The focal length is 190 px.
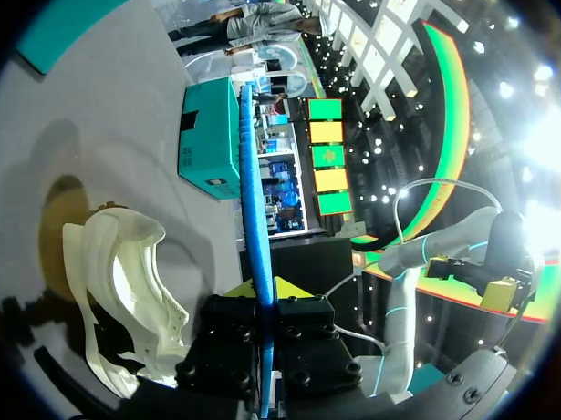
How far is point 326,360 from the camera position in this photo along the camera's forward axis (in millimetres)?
55

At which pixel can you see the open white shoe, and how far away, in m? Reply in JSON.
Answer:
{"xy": [119, 281], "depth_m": 0.151}

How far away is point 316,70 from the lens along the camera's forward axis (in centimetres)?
673.0

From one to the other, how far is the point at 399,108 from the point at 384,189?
8.555ft

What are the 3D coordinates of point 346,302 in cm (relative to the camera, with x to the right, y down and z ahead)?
(86.7, 120.9, 222.7)

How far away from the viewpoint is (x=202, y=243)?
546 mm

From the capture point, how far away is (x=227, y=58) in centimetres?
419.8

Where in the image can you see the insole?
(254, 200)

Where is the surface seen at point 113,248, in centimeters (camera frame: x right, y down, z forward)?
(-14.0, 3.3, 11.5)

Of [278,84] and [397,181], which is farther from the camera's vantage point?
[278,84]

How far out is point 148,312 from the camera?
0.17m

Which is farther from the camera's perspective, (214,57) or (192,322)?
(214,57)

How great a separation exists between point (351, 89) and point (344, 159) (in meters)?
2.93

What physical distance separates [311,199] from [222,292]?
6685 mm

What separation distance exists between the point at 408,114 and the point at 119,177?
5875 millimetres

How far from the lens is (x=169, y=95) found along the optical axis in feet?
1.19

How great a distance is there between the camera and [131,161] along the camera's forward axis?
24.6cm

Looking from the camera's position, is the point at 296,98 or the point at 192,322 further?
the point at 296,98

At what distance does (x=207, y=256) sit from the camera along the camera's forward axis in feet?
1.87
